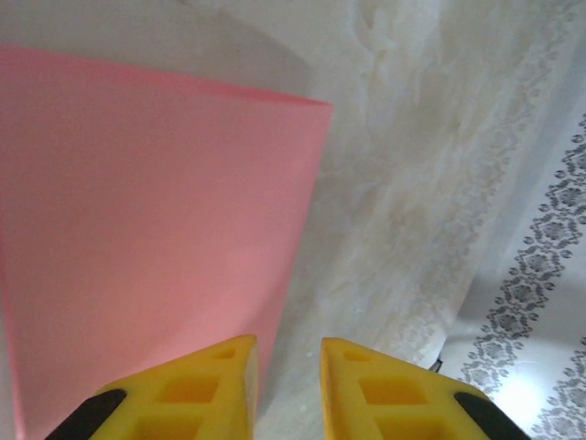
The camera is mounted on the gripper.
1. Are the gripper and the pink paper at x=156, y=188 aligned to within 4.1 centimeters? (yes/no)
No
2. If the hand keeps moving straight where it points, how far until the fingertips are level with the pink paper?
2.1 centimeters forward.
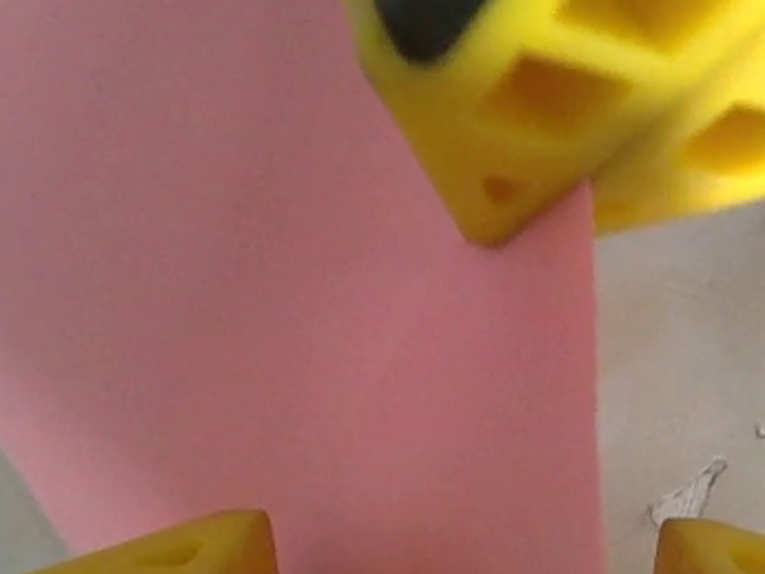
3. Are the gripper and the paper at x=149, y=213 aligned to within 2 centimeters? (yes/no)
No
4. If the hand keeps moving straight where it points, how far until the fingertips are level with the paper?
5.7 centimeters forward.
